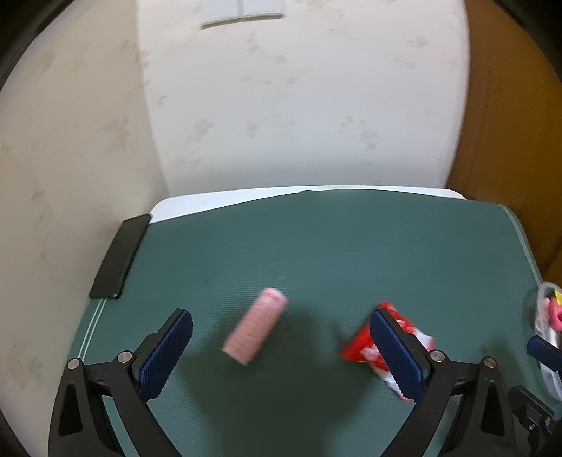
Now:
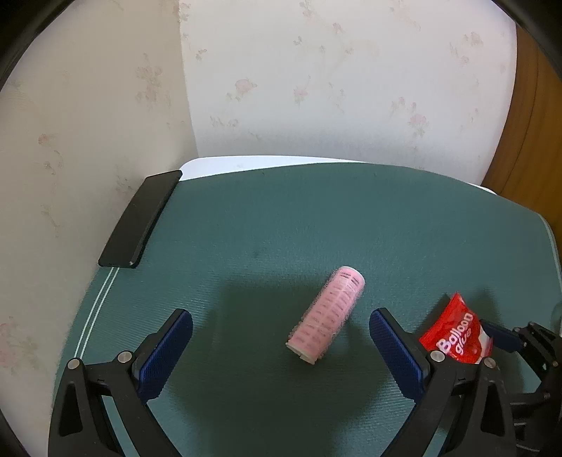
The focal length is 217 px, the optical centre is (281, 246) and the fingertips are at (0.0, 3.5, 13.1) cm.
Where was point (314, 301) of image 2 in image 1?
[243, 316]
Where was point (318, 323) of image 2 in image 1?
[245, 334]
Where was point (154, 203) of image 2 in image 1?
[130, 243]
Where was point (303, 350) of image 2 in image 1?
[233, 354]
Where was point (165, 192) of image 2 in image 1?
[138, 234]
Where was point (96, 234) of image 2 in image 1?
[85, 272]
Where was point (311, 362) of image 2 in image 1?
[242, 363]
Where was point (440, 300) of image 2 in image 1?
[370, 309]
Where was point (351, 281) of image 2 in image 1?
[273, 299]
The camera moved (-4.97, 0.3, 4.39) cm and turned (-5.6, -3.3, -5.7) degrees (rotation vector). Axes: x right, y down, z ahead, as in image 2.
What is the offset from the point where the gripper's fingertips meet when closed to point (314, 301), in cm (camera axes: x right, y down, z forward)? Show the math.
Match in image 1: (243, 316)
Lens distortion: small
Corrected for the turn = (243, 316) rotated by (5.6, 3.3, 5.7) degrees = (251, 289)
Shift in x = 251 - 314 = -63 px
Pixels from centre = 251 - 281 = -30 px
Depth = (focal length × move right - pixels from centre × move ahead) / shift = (217 × (-4.97) - (-30) × 4.39) / (-63) = (-1078.49 - (-131.7)) / (-63) = -946.79 / (-63) = 15.0 cm
Right of the camera ≈ 2.4 cm
Down from the camera ≈ 3.9 cm
Offset = (right, down, depth) - fingertips = (2.4, 3.9, 15.0) - (0.0, 3.5, 13.1) = (2.4, 0.4, 1.9) cm
Between the fingers? no
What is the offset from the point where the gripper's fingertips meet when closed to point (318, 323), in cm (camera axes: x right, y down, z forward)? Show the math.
Match in image 1: (245, 334)
Lens distortion: too large to triangulate
Estimated depth ≈ 13.1 cm
Right of the camera ≈ 2.4 cm
Down from the camera ≈ 4.9 cm
Offset = (right, down, depth) - fingertips = (2.4, 4.9, 13.1) - (0.0, 3.5, 13.1) = (2.4, 1.4, 0.0) cm
Between the fingers? maybe
